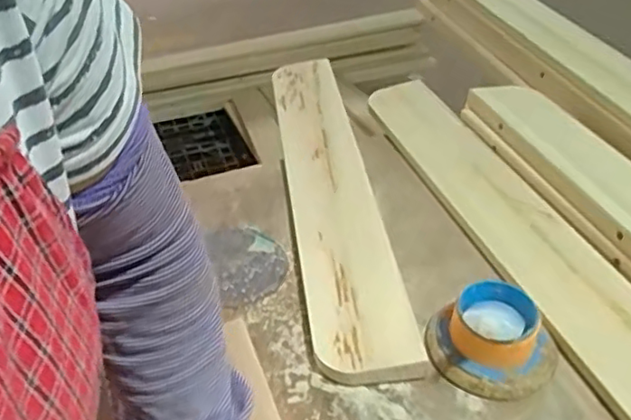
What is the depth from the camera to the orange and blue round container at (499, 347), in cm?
55.2
